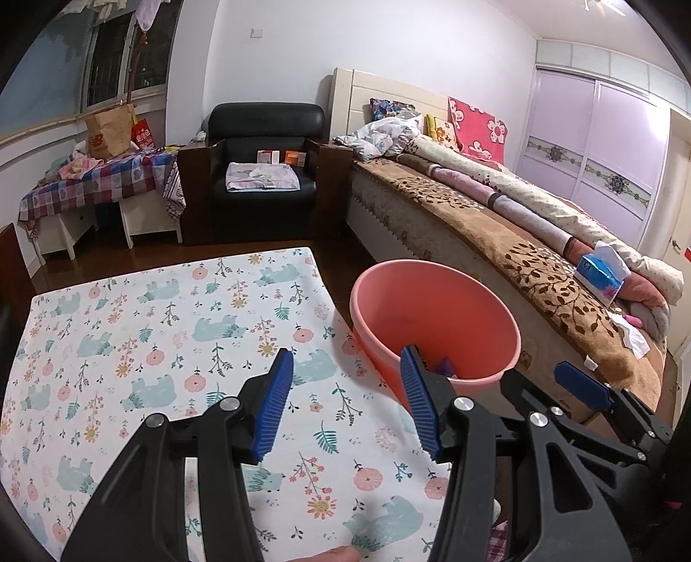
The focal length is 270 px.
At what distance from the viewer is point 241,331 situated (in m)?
0.279

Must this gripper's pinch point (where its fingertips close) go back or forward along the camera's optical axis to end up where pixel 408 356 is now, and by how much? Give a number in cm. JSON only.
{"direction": "back", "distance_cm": 2.2}

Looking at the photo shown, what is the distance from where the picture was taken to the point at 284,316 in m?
0.309

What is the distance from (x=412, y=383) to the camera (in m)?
0.099

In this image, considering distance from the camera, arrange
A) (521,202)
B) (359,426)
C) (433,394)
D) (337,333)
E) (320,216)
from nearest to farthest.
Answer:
1. (433,394)
2. (359,426)
3. (337,333)
4. (521,202)
5. (320,216)

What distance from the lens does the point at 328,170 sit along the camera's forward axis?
1.271m

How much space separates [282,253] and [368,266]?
0.975m

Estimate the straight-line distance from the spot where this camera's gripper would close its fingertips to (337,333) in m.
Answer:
0.161

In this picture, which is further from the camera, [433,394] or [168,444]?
[433,394]

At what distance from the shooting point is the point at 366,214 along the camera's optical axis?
4.097 ft

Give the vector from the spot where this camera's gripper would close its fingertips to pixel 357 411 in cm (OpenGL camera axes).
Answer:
(1.1, -7.9, -9.1)

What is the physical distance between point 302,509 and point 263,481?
0.037 meters

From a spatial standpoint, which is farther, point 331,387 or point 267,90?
point 267,90

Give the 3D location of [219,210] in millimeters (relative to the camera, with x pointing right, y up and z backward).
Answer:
(-644, 378, -1199)

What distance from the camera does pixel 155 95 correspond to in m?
1.163

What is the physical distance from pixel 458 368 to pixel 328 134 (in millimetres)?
1789

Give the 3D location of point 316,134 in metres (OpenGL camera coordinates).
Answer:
(-0.203, 1.032, -1.606)

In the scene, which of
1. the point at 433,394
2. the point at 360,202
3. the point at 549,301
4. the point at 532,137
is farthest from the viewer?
the point at 532,137

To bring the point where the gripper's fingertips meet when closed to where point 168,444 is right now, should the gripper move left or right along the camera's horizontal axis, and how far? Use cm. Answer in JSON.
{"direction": "left", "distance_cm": 5.4}

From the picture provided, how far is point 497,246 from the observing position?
589mm

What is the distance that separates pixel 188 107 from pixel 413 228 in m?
1.691

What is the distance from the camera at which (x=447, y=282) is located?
39.1 cm

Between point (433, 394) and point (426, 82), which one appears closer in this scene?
point (433, 394)

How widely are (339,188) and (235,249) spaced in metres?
0.635

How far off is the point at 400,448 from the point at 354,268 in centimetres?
115.5

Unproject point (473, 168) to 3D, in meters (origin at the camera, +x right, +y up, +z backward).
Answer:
(0.541, 0.497, -0.964)

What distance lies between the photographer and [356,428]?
206 millimetres
